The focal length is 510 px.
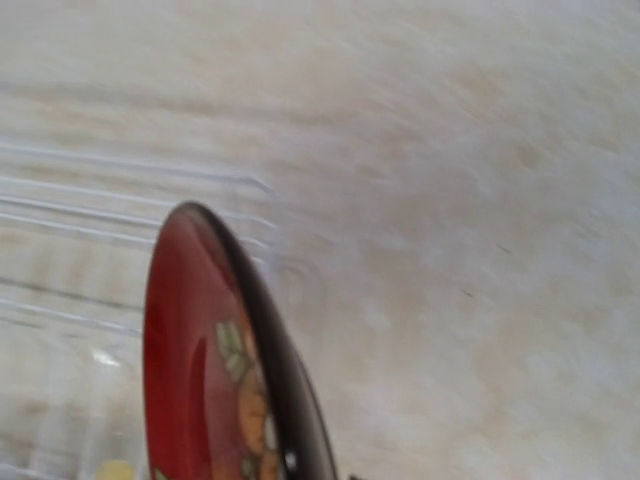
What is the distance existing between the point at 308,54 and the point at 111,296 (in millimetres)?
257

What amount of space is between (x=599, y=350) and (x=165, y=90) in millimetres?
406

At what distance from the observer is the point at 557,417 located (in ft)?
1.113

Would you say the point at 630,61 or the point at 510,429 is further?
the point at 630,61

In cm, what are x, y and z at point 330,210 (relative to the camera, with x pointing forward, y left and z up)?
(38.4, -1.2, 2.3)

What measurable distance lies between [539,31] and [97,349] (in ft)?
1.568

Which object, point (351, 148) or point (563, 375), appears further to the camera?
point (351, 148)

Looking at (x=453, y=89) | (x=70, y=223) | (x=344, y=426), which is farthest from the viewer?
(x=453, y=89)

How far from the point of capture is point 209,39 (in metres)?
0.428

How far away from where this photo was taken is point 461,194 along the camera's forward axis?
1.283 ft

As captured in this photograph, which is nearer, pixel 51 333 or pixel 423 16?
pixel 51 333

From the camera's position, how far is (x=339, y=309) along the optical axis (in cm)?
36.1

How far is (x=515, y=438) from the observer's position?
1.097ft

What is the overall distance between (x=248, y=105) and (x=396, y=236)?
161mm

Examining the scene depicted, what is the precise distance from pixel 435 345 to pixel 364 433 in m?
0.080

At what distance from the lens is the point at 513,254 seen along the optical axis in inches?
14.85

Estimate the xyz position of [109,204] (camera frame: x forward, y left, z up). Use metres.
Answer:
(0.380, 0.160, 0.028)

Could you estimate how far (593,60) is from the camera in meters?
0.441

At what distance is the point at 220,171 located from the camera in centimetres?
39.1

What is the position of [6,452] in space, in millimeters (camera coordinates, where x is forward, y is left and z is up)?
(322, 225, -155)

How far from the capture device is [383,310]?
0.362 meters

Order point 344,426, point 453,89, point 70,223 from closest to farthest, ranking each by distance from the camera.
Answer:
point 344,426
point 70,223
point 453,89

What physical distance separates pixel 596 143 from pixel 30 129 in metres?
0.492
